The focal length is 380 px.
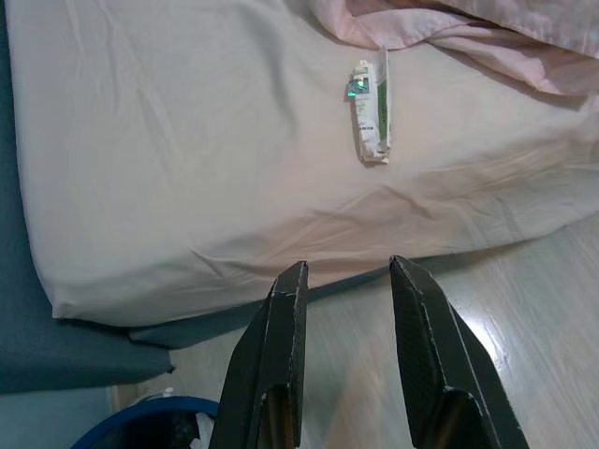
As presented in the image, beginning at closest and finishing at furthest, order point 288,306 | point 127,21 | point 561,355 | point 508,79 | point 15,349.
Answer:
point 288,306, point 15,349, point 508,79, point 127,21, point 561,355

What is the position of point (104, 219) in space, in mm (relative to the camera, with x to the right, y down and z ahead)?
(-220, -6, 428)

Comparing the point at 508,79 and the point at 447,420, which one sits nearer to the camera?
the point at 447,420

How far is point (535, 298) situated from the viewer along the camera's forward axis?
0.69 metres

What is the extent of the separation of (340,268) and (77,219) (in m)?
0.32

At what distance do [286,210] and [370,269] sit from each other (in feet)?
0.57

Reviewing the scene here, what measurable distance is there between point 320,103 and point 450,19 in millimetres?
188

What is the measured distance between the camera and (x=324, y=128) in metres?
0.45

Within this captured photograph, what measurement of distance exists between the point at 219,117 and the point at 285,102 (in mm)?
83

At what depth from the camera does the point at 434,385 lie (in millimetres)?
71

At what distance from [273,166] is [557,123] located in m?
0.32

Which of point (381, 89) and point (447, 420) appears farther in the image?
point (381, 89)

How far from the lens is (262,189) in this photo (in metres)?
0.42

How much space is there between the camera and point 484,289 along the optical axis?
28.00 inches

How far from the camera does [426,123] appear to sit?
0.43m

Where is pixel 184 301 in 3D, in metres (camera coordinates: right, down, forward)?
(-0.144, 0.094, 0.471)

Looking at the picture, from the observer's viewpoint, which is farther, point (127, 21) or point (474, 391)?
point (127, 21)

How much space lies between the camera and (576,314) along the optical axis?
676 millimetres

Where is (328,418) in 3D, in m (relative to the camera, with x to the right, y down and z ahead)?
(0.045, 0.341, 0.677)

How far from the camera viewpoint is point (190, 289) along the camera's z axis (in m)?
0.45

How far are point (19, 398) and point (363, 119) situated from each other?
54.0 cm

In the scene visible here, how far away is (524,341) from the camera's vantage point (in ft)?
2.20

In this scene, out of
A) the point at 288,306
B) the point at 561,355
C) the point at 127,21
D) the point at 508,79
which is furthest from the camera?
the point at 561,355
